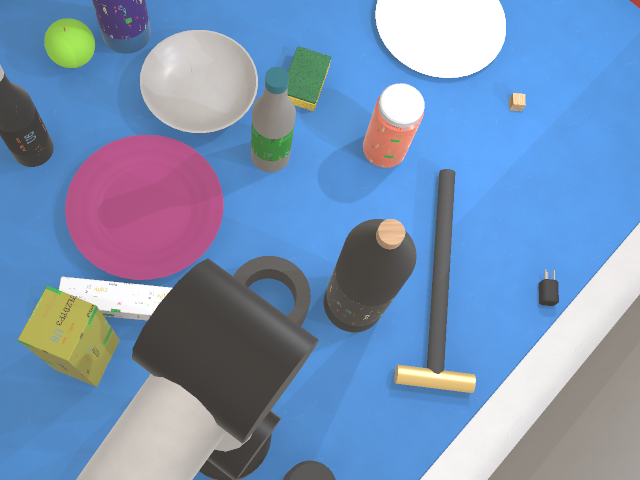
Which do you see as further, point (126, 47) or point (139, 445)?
point (126, 47)

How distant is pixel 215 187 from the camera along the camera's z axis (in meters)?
1.191

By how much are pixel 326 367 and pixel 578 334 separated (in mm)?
928

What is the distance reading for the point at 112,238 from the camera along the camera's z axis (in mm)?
1163

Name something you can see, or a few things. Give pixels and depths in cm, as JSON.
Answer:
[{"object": "bottle", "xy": [273, 123], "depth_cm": 108.3}, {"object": "jar", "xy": [393, 125], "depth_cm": 111.5}]

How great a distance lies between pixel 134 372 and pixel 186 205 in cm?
25.4

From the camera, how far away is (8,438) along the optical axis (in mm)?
1065

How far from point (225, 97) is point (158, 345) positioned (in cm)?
78.6

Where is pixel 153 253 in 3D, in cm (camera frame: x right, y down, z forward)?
(-24.0, 1.9, 115.9)

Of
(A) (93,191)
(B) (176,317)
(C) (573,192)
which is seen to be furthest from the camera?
(C) (573,192)

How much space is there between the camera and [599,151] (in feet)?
4.235

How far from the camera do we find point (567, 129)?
4.259 ft

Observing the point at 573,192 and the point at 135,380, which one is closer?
the point at 135,380

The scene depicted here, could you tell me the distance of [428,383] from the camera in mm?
1120

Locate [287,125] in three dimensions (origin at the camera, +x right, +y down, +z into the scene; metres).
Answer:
(-0.044, -0.156, 1.095)

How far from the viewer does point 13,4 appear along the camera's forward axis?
4.187 feet

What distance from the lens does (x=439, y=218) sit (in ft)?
3.949

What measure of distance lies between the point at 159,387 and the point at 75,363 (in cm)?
44.6
